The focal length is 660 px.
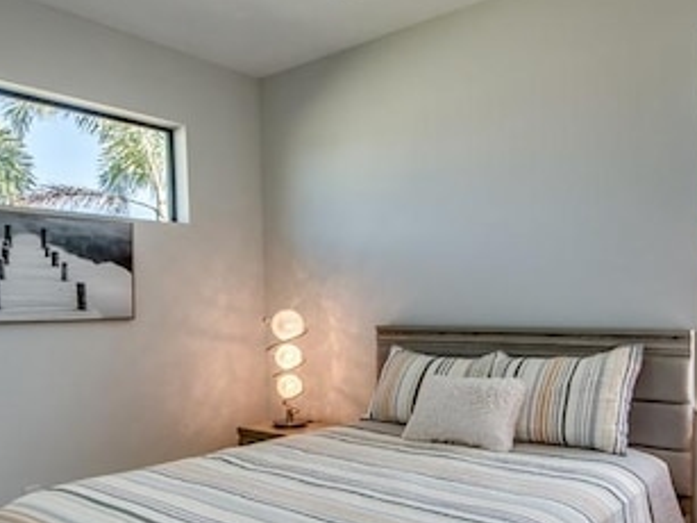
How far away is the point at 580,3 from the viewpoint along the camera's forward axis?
123 inches

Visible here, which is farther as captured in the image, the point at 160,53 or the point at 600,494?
the point at 160,53

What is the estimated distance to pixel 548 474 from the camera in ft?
7.13

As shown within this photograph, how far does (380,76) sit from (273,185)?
102 cm

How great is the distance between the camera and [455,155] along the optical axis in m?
3.52

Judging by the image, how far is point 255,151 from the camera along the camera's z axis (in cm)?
446

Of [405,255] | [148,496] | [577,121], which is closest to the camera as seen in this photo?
[148,496]

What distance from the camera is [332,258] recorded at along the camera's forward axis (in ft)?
13.3

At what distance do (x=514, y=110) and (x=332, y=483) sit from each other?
208cm

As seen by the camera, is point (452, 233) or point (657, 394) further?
point (452, 233)

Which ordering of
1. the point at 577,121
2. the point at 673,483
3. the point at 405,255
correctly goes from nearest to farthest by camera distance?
the point at 673,483
the point at 577,121
the point at 405,255

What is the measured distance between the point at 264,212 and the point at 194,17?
130cm

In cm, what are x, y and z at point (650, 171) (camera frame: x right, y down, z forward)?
(130, -38, 287)

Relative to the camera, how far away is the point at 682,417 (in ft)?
8.59

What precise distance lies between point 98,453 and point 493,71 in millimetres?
2851

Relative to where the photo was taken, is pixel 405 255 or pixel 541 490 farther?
pixel 405 255

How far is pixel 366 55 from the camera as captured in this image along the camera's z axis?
3.95 m

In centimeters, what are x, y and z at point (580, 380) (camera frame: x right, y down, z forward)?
(96, 50, 267)

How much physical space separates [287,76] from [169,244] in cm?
135

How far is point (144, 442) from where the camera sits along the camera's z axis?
3.67m

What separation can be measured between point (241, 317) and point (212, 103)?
1.34 metres

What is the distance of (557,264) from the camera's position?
3128 mm

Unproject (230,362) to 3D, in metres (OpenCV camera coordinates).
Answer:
(-0.75, 0.65, 4.17)
